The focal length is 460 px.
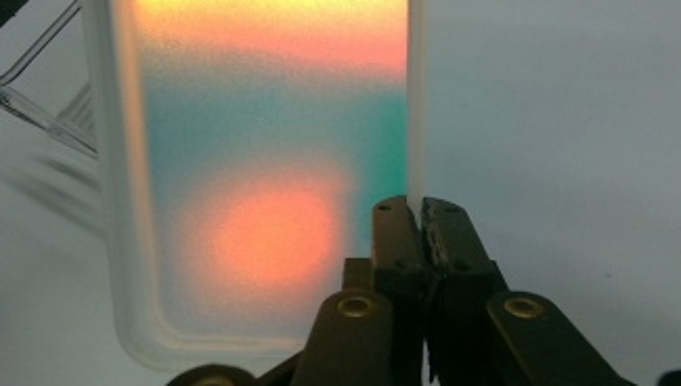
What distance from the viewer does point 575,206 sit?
15.8 centimetres

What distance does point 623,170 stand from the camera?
0.517 ft

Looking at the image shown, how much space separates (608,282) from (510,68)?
103 mm

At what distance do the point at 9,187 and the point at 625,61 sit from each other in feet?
1.112

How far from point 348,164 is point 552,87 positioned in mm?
133

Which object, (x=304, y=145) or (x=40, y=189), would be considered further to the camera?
(x=40, y=189)

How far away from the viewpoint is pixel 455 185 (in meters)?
0.180

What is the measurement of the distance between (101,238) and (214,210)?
0.564 ft

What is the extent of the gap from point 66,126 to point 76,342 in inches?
4.17

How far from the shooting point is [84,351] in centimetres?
20.8

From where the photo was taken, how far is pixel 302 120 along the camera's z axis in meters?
0.092

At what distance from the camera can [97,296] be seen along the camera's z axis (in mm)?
221

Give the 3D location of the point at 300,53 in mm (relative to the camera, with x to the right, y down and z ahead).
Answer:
(-7, -27, 90)

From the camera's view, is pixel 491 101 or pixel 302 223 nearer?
pixel 302 223

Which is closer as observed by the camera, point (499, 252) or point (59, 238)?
point (499, 252)

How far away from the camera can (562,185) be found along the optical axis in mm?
164

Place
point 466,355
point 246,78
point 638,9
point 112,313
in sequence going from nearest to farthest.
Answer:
point 466,355
point 246,78
point 638,9
point 112,313

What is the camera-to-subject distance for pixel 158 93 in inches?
3.69

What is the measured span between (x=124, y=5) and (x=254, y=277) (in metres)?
0.060

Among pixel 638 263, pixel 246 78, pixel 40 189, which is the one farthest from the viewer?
pixel 40 189

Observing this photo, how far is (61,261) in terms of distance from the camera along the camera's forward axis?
242 millimetres

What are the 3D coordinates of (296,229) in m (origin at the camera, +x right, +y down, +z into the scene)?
(-0.009, 0.008, 0.096)

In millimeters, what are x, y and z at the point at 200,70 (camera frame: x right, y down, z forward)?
(-27, -24, 92)
